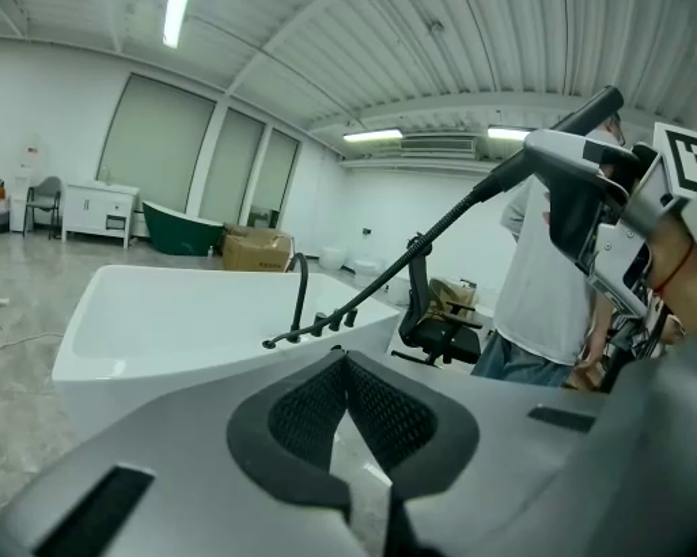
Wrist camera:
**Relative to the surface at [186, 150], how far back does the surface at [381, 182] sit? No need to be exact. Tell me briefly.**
by 1.9 m

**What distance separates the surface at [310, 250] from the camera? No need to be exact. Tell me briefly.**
Looks like 5.0 m.

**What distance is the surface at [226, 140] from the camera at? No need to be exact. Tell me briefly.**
I'd estimate 2.8 m.

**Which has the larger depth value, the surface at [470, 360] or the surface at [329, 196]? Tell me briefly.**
The surface at [329, 196] is the farther one.

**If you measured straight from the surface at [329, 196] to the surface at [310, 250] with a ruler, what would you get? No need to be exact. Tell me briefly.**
I get 1.4 m.

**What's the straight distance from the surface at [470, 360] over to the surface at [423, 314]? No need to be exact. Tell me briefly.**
I'd say 0.5 m.

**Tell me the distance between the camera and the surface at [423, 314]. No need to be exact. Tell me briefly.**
Estimated at 1.4 m.

